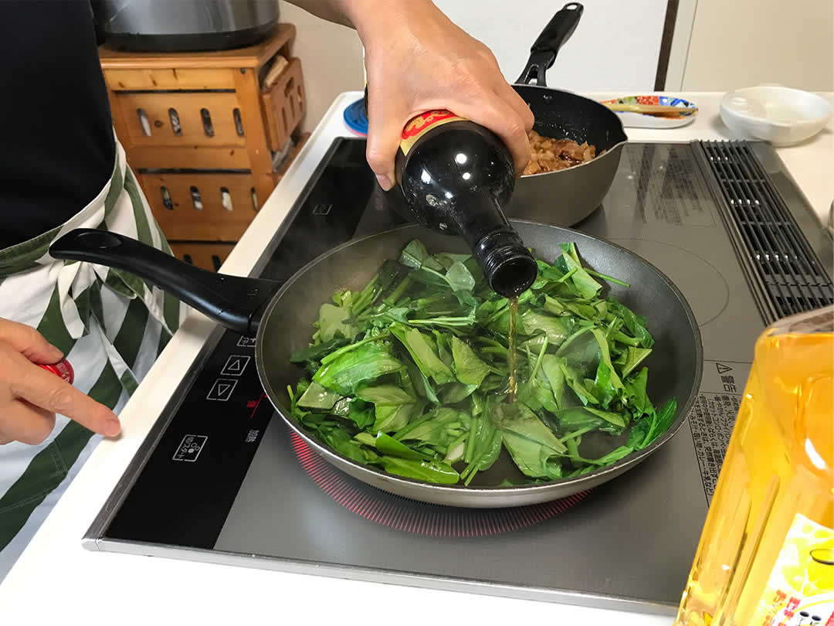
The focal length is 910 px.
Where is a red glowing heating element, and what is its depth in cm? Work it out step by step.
Location: (415, 510)
Edges: (303, 467), (581, 500)
Size in the image = √((581 − 303)² + (500 − 467)²) = 280 px
Actual size ≈ 16.4 cm
Depth = focal length × actual size / size in the image = 910 × 16.4 / 280 = 53.3 cm
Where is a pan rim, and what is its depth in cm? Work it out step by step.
Location: (489, 490)
Edges: (262, 383), (692, 399)
Size in the image = √((692 − 262)² + (399 − 383)²) = 430 px
Actual size ≈ 22.6 cm
Depth = focal length × actual size / size in the image = 910 × 22.6 / 430 = 47.8 cm
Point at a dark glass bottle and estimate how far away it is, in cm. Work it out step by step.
Location: (462, 193)
Edges: (416, 117), (523, 290)
Size in the image = √((523 − 416)² + (290 − 117)²) = 203 px
Actual size ≈ 12.5 cm
Depth = focal length × actual size / size in the image = 910 × 12.5 / 203 = 56.0 cm
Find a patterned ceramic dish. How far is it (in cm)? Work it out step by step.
Location: (656, 117)
Edges: (602, 103), (697, 113)
Size in the image = √((697 − 602)² + (113 − 103)²) = 96 px
Actual size ≈ 10.1 cm
Depth = focal length × actual size / size in the image = 910 × 10.1 / 96 = 95.7 cm
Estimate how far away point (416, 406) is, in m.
0.582
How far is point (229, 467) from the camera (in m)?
0.572
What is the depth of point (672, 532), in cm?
51.9
